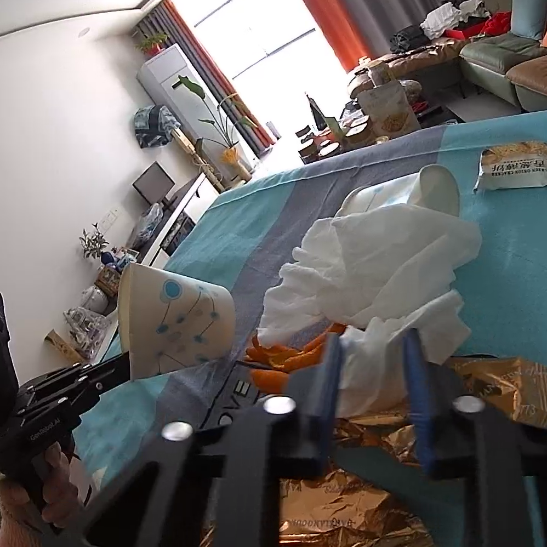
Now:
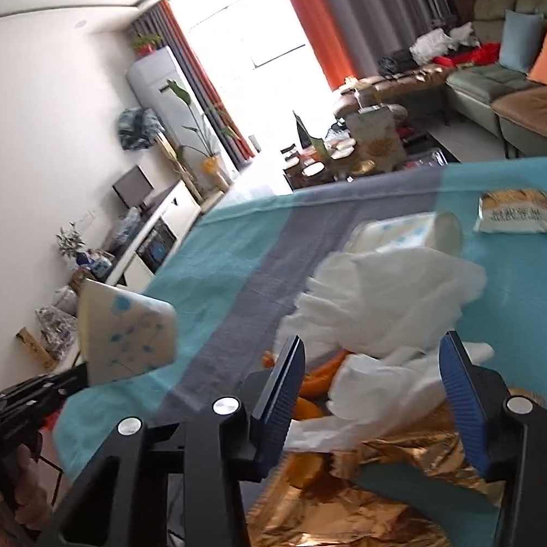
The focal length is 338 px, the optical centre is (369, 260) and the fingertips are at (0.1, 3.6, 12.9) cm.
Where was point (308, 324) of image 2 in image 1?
[293, 295]
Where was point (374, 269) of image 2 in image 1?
[355, 232]
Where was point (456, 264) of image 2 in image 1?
[444, 221]
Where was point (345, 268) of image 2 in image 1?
[329, 234]
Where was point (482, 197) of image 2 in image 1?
[483, 152]
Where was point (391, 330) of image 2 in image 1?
[377, 298]
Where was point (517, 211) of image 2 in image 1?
[520, 164]
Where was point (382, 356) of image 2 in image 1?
[366, 327]
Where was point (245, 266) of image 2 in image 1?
[247, 245]
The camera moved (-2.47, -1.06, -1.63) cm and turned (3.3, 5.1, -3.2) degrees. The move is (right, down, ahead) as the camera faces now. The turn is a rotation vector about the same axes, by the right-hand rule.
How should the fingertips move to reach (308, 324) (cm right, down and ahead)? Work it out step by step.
Same point in image 1: (293, 295)
Lens distortion: small
Without the rotation = (293, 295) rotated by (-3.3, -5.1, 3.2) degrees = (257, 311)
Parallax in x = 257 - 308 = -51 px
Pixels from centre = 257 - 369 = -112 px
Depth = (focal length * move right - pixels from centre * move ahead) / parallax = (338 * (-2.47) - (-112) * (-1.63)) / (-51) = (-834.86 - 182.56) / (-51) = -1017.42 / (-51) = 19.9 cm
Right of the camera = (x - centre x) * depth / focal length = (308 - 369) * 19.9 / 338 = -3.6 cm
Down from the camera = (y - centre y) * depth / focal length = (324 - 260) * 19.9 / 338 = 3.8 cm
From the fingertips = (right, down, depth) - fingertips = (-3.6, 3.8, 19.9) - (0.1, 3.6, 12.9) = (-3.7, 0.2, 7.0) cm
Would closing now pinch that exact spot? no
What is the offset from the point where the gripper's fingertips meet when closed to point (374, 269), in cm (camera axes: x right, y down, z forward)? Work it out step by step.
Same point in image 1: (355, 232)
Lens distortion: small
Without the rotation = (355, 232) rotated by (-3.3, -5.1, 3.2) degrees = (326, 250)
Parallax in x = 326 - 374 = -48 px
Pixels from centre = 326 - 369 = -43 px
Depth = (focal length * move right - pixels from centre * move ahead) / parallax = (338 * (-2.47) - (-43) * (-1.63)) / (-48) = (-834.86 - 70.09) / (-48) = -904.95 / (-48) = 18.9 cm
Right of the camera = (x - centre x) * depth / focal length = (374 - 369) * 18.9 / 338 = 0.3 cm
Down from the camera = (y - centre y) * depth / focal length = (269 - 260) * 18.9 / 338 = 0.5 cm
From the fingertips = (right, down, depth) - fingertips = (0.3, 0.5, 18.9) - (0.1, 3.6, 12.9) = (0.2, -3.1, 6.0) cm
Would closing now pinch that exact spot? no
